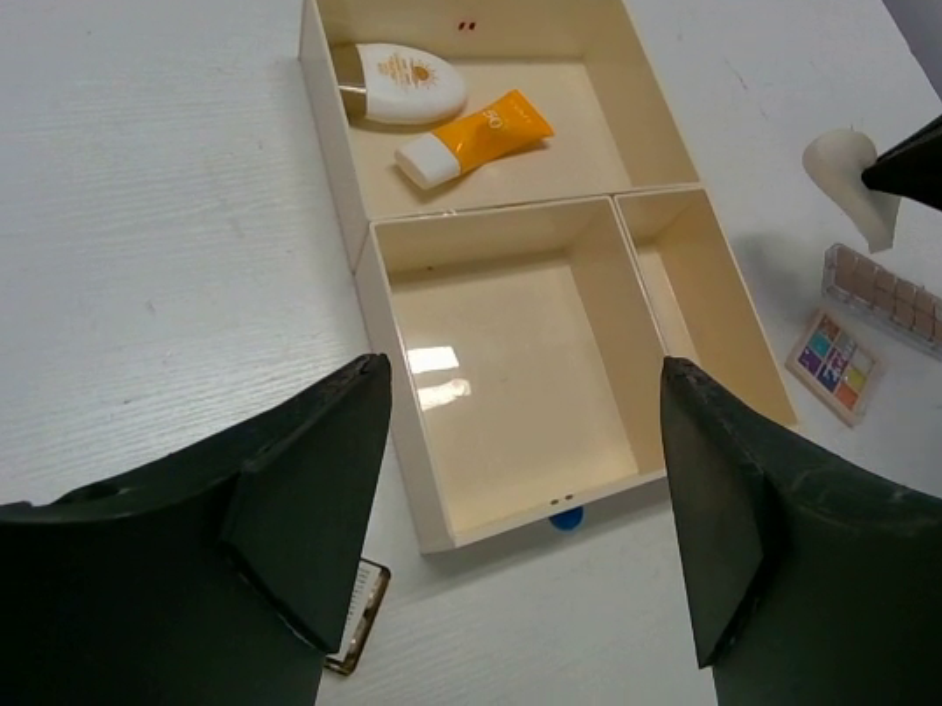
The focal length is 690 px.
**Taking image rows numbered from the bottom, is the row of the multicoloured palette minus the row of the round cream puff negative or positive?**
Negative

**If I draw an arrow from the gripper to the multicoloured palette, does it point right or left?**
Right

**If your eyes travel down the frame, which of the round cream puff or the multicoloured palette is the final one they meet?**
The multicoloured palette

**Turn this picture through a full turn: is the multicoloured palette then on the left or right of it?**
Right

